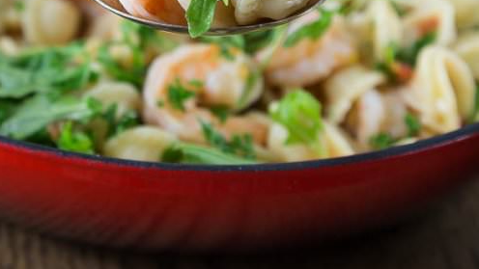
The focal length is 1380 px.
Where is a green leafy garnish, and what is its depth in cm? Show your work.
Location: (47, 114)
Edges: (0, 125), (97, 101)
Apparent size = sqrt((97 - 0)^2 + (125 - 101)^2) = 100 px
True size: about 2.8 cm
Depth = focal length * true size / apparent size = 1380 * 2.8 / 100 = 38.6 cm
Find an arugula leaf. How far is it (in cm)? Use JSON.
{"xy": [28, 74], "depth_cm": 41.0}
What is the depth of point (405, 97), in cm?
41.4
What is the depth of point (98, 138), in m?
0.390
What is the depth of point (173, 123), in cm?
38.7
